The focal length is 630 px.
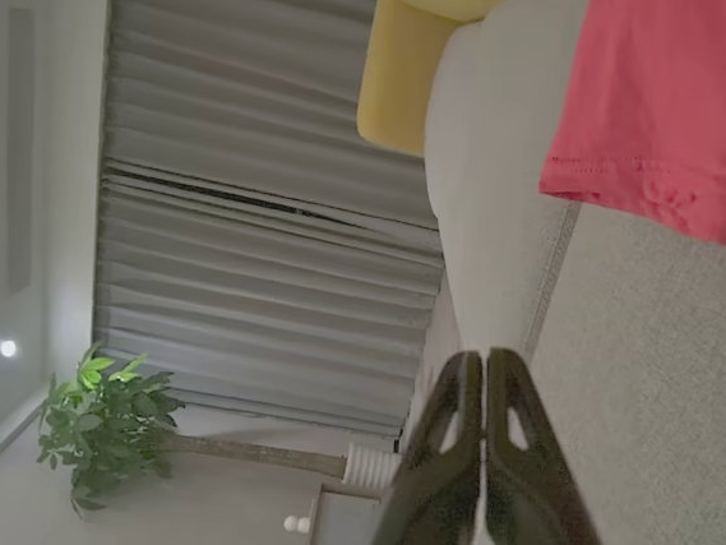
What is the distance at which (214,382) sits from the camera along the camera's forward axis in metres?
4.28

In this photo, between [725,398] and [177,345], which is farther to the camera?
[177,345]

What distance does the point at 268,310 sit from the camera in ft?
13.45

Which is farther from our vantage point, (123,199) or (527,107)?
(123,199)

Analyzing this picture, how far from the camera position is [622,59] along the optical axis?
8.58 inches

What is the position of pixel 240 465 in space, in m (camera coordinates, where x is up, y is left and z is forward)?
(-1.152, 0.721, 3.849)

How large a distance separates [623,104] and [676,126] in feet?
0.11

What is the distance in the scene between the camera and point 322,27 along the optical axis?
3.56m

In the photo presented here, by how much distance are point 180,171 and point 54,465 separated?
5.709 feet

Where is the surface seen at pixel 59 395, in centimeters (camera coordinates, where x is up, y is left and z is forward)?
(-64.4, 155.3, 351.8)

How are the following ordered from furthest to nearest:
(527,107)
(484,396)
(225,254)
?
1. (225,254)
2. (527,107)
3. (484,396)

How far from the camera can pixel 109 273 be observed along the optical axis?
4093 millimetres

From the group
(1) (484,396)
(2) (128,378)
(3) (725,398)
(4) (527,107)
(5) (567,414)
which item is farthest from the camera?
(2) (128,378)

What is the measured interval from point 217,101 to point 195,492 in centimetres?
215.3

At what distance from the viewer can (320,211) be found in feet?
12.70

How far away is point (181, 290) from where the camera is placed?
4.09 metres

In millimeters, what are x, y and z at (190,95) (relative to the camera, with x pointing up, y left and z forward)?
(962, 919, 3722)

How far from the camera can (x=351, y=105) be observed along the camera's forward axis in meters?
3.66

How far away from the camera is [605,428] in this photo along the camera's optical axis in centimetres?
26.5

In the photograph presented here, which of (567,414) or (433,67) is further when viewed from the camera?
(433,67)

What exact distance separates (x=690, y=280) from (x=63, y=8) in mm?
3955

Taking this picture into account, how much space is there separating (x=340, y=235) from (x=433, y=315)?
2.482 feet

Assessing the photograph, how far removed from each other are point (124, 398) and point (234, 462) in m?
0.76
